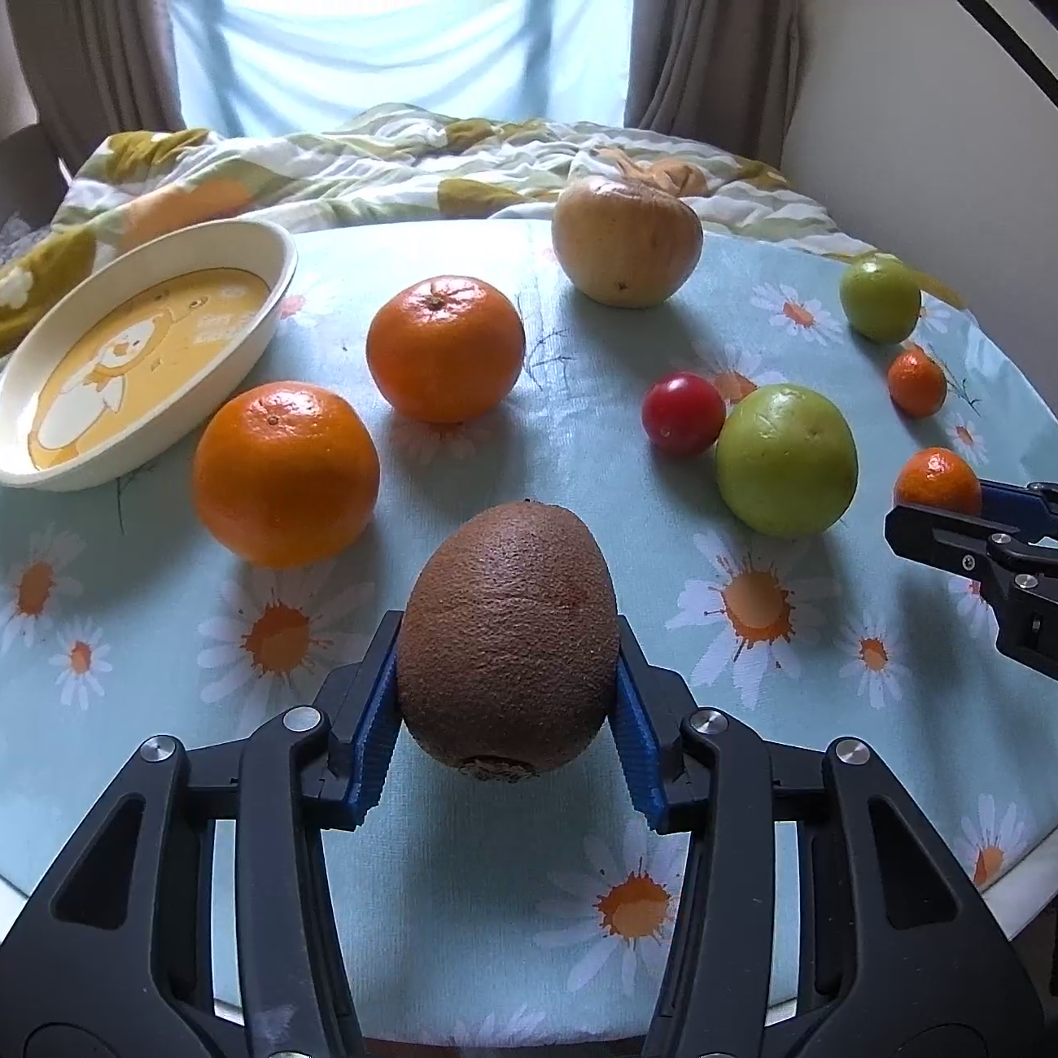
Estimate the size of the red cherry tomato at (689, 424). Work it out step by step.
Real span ≈ 3.0 cm
Opposite edges: (664, 378), (704, 452)
Span in the image = sqrt((704 - 664)^2 + (452 - 378)^2) = 84 px
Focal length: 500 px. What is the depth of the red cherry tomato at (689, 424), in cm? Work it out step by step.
Distance from the camera = focal length * real span / span in the image = 500 * 3.0 / 84 = 17.9 cm
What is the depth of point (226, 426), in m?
0.12
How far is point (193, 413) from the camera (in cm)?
16.5
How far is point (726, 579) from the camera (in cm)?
15.4
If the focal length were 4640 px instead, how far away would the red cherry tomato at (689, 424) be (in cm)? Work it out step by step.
Distance from the camera = focal length * real span / span in the image = 4640 * 3.0 / 84 = 165.7 cm
